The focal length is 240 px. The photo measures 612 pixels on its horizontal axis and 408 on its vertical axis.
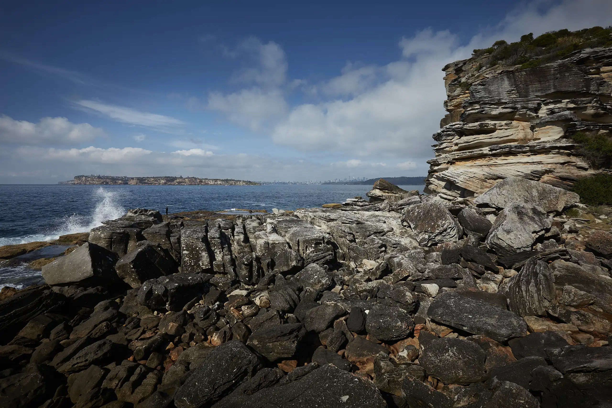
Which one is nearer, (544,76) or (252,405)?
(252,405)

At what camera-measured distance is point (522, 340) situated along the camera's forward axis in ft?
20.8

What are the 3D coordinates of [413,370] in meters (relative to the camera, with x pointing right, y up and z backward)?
(2.62, -4.06, -5.93)

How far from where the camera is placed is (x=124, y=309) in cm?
978

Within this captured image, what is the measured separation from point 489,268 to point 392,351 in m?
6.24

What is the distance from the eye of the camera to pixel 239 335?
26.5ft

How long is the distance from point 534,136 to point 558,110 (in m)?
2.13

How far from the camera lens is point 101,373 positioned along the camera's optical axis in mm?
6520

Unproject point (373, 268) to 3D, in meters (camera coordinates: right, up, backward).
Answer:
(3.23, -3.10, -11.65)

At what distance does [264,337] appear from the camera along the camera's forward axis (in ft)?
23.4

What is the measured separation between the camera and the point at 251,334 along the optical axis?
775 centimetres

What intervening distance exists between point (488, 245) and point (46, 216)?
57.6m

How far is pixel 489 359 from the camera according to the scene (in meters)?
5.93

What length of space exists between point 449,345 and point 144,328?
9783mm

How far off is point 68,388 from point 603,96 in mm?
32192

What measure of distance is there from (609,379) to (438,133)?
24437mm

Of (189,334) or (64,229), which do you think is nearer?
(189,334)

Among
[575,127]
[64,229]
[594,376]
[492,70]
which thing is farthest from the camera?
[64,229]

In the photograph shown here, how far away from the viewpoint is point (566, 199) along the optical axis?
1470cm

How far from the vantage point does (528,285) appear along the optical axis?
790 cm

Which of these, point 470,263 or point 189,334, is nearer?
point 189,334

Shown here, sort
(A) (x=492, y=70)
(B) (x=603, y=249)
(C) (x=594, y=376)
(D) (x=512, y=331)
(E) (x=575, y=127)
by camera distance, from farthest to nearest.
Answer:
(A) (x=492, y=70)
(E) (x=575, y=127)
(B) (x=603, y=249)
(D) (x=512, y=331)
(C) (x=594, y=376)

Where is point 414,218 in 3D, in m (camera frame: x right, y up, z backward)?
(6.91, -0.90, -15.57)
